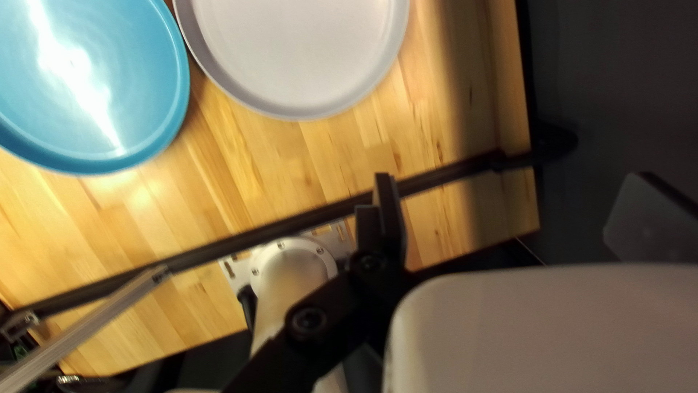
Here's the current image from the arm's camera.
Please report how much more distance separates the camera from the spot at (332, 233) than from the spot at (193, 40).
About 5.2 in
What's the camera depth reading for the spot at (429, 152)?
About 20.7 in
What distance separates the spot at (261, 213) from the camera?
About 20.8 in
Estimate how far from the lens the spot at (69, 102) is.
About 17.3 in
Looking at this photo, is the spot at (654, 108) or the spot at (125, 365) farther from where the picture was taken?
The spot at (125, 365)
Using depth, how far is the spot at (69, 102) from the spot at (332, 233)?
About 14.0 in
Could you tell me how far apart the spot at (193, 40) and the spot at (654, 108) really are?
About 20.3 in
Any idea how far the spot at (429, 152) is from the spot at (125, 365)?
About 22.1 in
